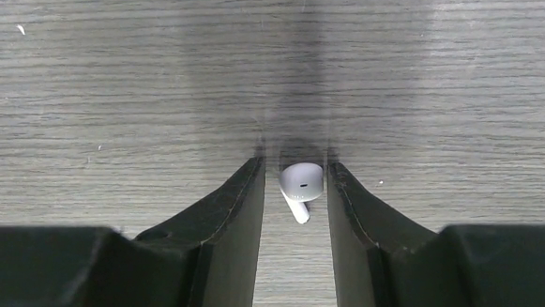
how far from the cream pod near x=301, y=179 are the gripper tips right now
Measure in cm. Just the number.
0.8
